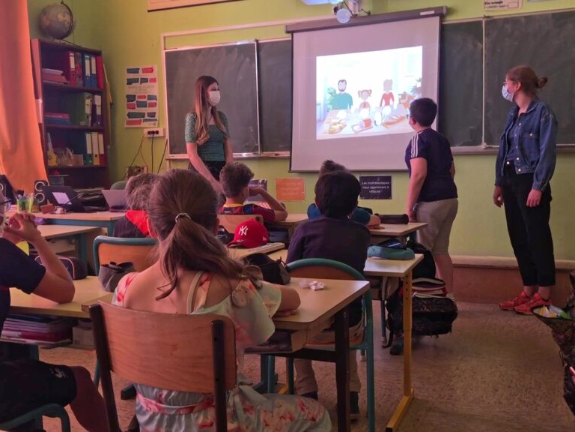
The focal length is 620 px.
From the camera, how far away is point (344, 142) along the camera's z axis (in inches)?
208

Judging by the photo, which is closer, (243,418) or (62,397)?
(243,418)

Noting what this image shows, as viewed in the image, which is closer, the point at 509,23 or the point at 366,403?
the point at 366,403

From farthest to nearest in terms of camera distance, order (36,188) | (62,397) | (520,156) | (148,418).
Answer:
(36,188), (520,156), (62,397), (148,418)

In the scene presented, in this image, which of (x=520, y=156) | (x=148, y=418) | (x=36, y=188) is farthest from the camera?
(x=36, y=188)

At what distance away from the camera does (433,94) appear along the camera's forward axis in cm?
487

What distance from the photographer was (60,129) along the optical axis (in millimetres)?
5951

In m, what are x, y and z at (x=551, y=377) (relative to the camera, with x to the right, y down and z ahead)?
(1.31, 0.80, 3.06)

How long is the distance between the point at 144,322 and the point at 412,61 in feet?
13.3

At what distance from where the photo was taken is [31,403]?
1774 millimetres

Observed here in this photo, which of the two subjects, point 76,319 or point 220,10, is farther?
point 220,10

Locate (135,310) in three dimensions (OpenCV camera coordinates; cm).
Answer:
(-34, 21, 140)

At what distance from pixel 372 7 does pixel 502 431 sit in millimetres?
3667

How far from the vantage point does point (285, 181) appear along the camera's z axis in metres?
5.60

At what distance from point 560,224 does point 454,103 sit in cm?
121

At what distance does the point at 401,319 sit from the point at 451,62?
7.94 feet

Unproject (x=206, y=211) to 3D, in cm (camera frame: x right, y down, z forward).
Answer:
(-20, -1, 158)

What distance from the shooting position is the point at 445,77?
4.83 meters

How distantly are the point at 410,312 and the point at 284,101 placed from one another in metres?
3.18

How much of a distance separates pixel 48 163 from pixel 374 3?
316 cm

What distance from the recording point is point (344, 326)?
1.85 meters

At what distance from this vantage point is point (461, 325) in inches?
159

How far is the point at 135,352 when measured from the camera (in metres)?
1.42
